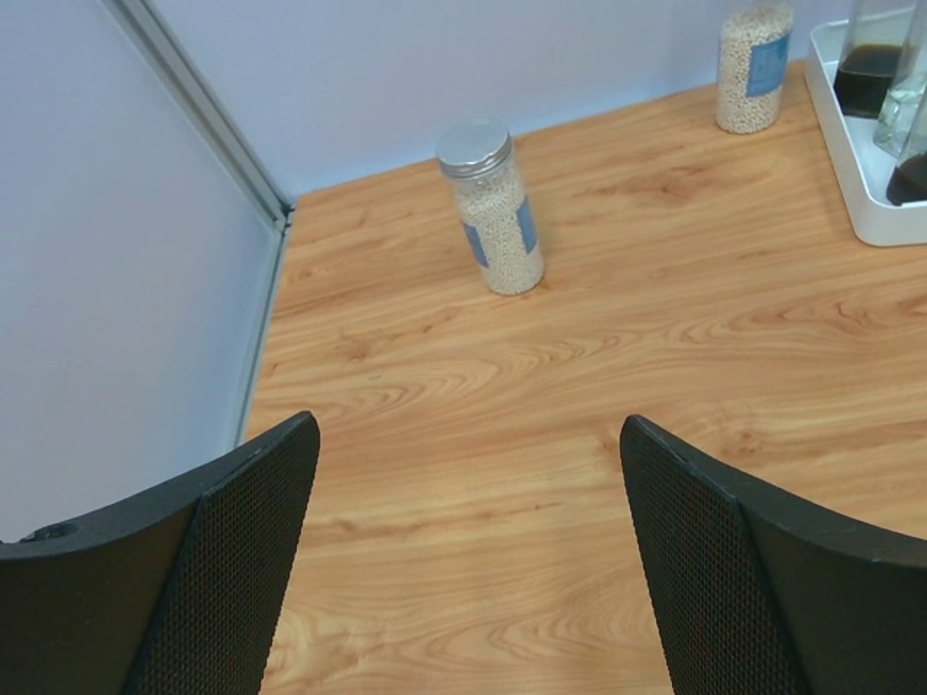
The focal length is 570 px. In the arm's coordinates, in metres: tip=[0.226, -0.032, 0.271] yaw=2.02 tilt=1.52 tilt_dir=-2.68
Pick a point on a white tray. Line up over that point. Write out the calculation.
White tray: at (871, 216)
Where the gripper would land: (590, 632)
Gap right in the picture ≈ 0.253 m
Gap up in the picture ≈ 0.271 m
Picture right, in the arm's axes = (cos(yaw), sin(yaw)) = (cos(2.02), sin(2.02)) = (-0.434, 0.901)
Picture up, in the arm's axes = (-sin(yaw), cos(yaw)) = (-0.901, -0.434)
Move = gap right * picture right + gap up * picture up = 0.253 * (-0.434, 0.901) + 0.271 * (-0.901, -0.434) = (-0.354, 0.110) m
New position = tip + move = (0.226, -0.032) + (-0.354, 0.110) = (-0.128, 0.078) m
Distance to move = sqrt((-0.354)^2 + 0.110^2) = 0.371 m
Lined up to begin with (within 0.02 m)? 0.371 >= 0.02, so no
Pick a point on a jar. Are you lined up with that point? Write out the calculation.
Jar: at (478, 162)
Where the gripper would land: (590, 632)
Gap right in the picture ≈ -0.028 m
Gap up in the picture ≈ 0.288 m
Picture right, in the arm's axes = (cos(yaw), sin(yaw)) = (cos(2.02), sin(2.02)) = (-0.434, 0.901)
Picture up, in the arm's axes = (-sin(yaw), cos(yaw)) = (-0.901, -0.434)
Move = gap right * picture right + gap up * picture up = -0.028 * (-0.434, 0.901) + 0.288 * (-0.901, -0.434) = (-0.247, -0.150) m
New position = tip + move = (0.226, -0.032) + (-0.247, -0.150) = (-0.021, -0.182) m
Distance to move = sqrt((-0.247)^2 + (-0.150)^2) = 0.289 m
Lined up (within 0.02 m)? 0.289 >= 0.02, so no
